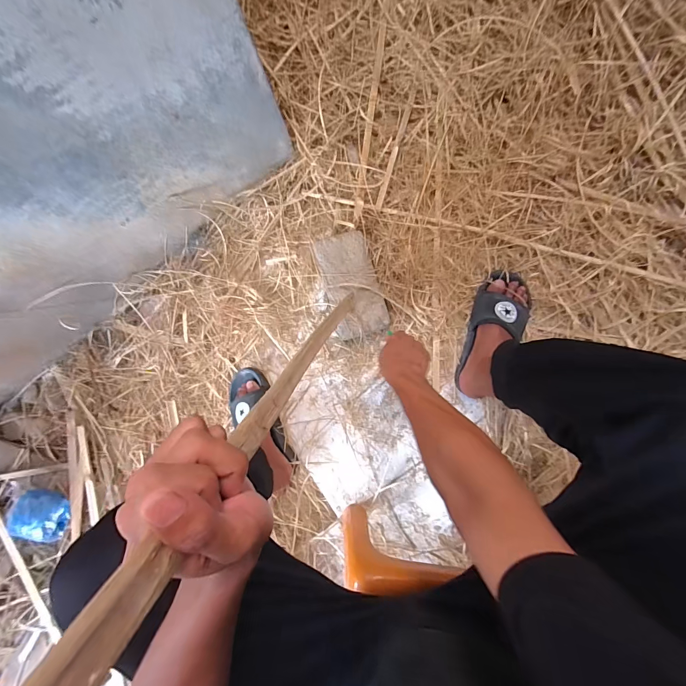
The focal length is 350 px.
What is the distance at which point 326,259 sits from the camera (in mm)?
726

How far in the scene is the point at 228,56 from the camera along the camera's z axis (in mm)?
510

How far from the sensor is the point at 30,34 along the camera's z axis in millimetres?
372

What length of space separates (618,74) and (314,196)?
1.998 feet

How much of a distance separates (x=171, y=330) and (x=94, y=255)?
20.7 centimetres

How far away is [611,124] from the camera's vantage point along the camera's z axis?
2.133ft

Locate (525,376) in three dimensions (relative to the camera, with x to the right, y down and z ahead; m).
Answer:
(0.252, 0.045, 0.482)

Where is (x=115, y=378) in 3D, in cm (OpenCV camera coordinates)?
(-56.2, 8.7, 86.6)

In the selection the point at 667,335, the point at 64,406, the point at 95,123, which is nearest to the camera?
the point at 95,123

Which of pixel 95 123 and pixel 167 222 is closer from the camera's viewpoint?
pixel 95 123

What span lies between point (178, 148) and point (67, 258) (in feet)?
0.94

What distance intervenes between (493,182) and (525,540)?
681 mm

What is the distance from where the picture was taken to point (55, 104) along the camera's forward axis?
432 millimetres

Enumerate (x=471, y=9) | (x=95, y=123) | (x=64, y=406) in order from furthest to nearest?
(x=64, y=406) > (x=471, y=9) > (x=95, y=123)

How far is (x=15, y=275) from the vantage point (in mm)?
596

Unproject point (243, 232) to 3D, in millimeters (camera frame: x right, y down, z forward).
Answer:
(-227, -251, 798)

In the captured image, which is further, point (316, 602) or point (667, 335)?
point (667, 335)

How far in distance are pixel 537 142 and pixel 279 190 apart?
0.53 m

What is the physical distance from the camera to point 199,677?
0.23 metres

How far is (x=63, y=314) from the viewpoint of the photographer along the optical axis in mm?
726

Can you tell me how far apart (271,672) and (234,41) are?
77.6cm

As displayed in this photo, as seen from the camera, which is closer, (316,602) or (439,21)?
(316,602)

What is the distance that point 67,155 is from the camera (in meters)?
0.49
